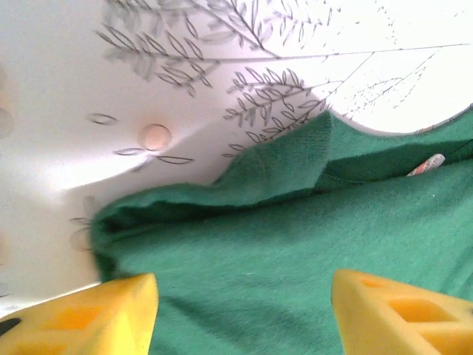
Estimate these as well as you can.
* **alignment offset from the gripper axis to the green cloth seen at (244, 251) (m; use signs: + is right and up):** +0.000, +0.010
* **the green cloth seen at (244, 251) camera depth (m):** 0.093
